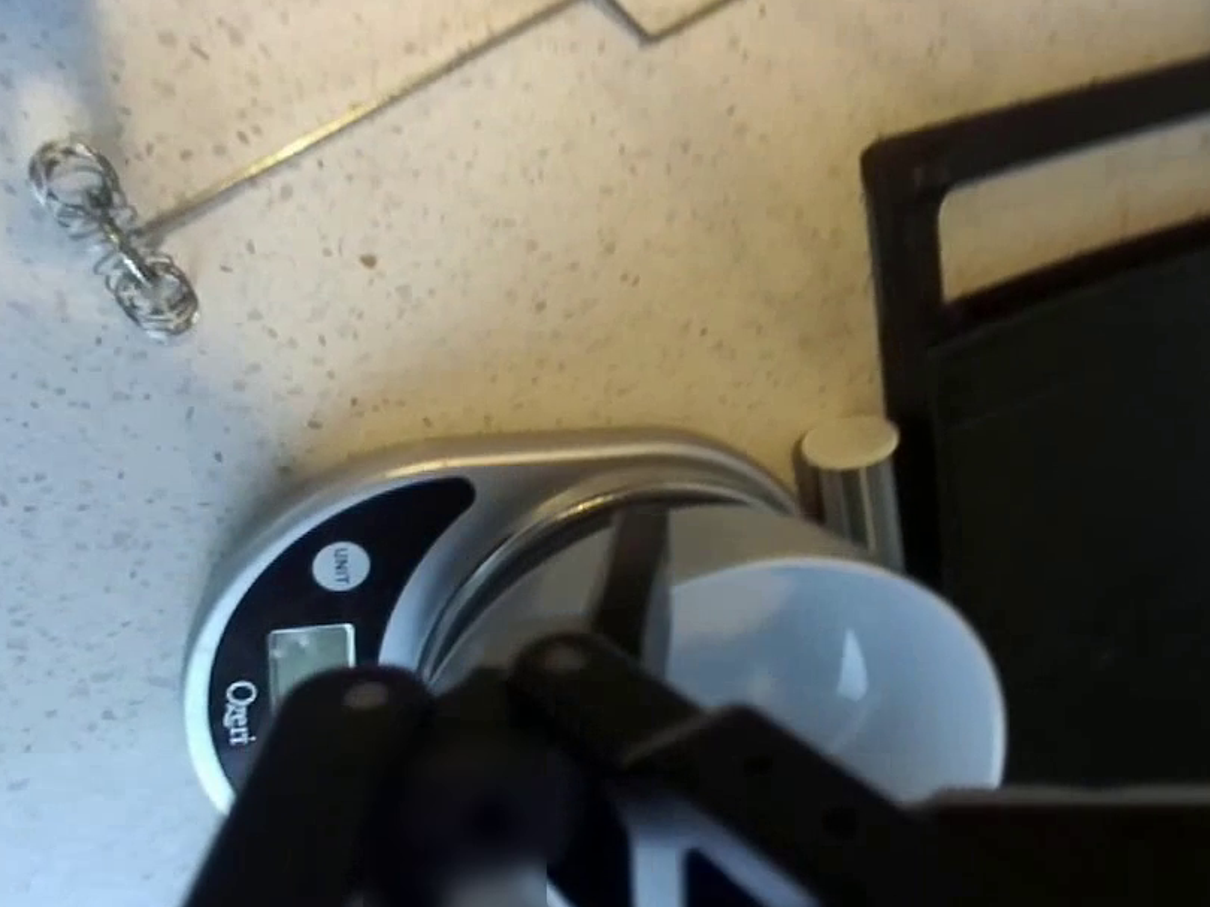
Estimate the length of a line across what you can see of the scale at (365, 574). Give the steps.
Real size ≈ 16.4 cm
Edge pixels: (184, 689), (681, 433)
Apparent size = sqrt((681 - 184)^2 + (689 - 433)^2) = 559 px
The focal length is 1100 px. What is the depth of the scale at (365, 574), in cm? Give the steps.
Depth = focal length * real size / apparent size = 1100 * 16.4 / 559 = 32.3 cm
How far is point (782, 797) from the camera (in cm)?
8.8
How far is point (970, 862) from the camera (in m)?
0.078
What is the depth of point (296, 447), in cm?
32.1
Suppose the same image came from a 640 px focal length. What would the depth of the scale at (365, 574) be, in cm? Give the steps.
Depth = focal length * real size / apparent size = 640 * 16.4 / 559 = 18.8 cm
